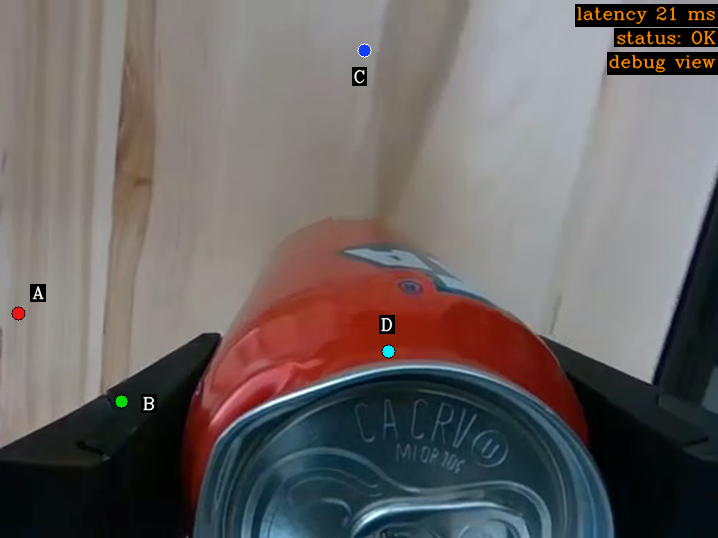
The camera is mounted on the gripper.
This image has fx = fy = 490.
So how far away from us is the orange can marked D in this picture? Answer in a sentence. The range from the camera to the orange can marked D is 5.9 centimeters.
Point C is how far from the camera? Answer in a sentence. In camera coordinates, point C has a depth of 18.0 centimeters.
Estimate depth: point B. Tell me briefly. Point B lies at roughly 6.9 centimeters from the camera.
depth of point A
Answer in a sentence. The distance from the camera to point A comes out to 19.5 centimeters.
